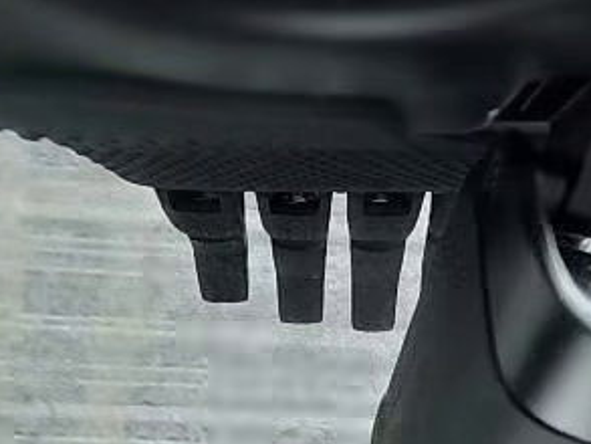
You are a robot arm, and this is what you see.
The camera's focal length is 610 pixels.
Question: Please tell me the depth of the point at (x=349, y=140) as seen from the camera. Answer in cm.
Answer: I'd estimate 6.4 cm.

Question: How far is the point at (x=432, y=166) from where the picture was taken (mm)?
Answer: 75 mm or so.

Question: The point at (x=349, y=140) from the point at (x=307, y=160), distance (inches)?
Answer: ~0.7 in

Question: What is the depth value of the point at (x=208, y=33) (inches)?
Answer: Somewhere near 2.1 in.

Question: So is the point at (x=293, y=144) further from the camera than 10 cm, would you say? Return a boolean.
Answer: false

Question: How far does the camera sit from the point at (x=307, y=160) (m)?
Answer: Its depth is about 0.081 m.

